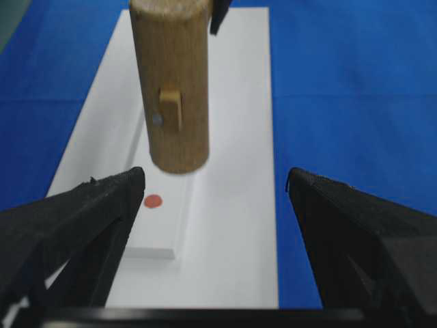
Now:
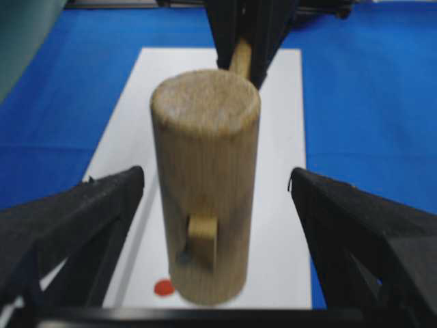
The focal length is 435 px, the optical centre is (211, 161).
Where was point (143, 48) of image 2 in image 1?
[122, 10]
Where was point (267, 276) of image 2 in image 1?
[239, 196]
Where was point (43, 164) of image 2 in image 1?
[38, 115]
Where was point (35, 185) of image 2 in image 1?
[33, 133]
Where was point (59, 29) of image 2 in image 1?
out of view
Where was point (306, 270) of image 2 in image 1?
[272, 190]
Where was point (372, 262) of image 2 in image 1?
on the gripper
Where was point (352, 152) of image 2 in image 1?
[313, 95]
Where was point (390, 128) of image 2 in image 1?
[347, 73]
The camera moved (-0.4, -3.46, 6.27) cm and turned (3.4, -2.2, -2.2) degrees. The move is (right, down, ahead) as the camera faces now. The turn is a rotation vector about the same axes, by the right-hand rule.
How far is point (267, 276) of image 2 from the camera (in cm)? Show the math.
In image 1: (239, 196)
Lens distortion: small
With the camera's turn undone = (239, 196) rotated by (-3.4, 2.2, 2.2) degrees = (254, 224)
Parallax in y = 224 - 276 = -52 px
Pixels from centre = 224 - 161 = 63 px
Depth = (focal length * move down - pixels from centre * move ahead) / parallax = (435 * (-3.46) - 63 * 6.27) / (-52) = (-1505.1 - 395.01) / (-52) = -1900.11 / (-52) = 36.5 cm
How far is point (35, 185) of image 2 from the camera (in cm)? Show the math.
In image 1: (33, 133)
Lens distortion: small
With the camera's turn undone = (33, 133) rotated by (-3.4, 2.2, 2.2) degrees = (53, 153)
Parallax in y = 153 - 185 = -32 px
Pixels from centre = 153 - 161 = -8 px
Depth = (focal length * move down - pixels from centre * move ahead) / parallax = (435 * (-3.46) - (-8) * 6.27) / (-32) = (-1505.1 - (-50.16)) / (-32) = -1454.94 / (-32) = 45.5 cm
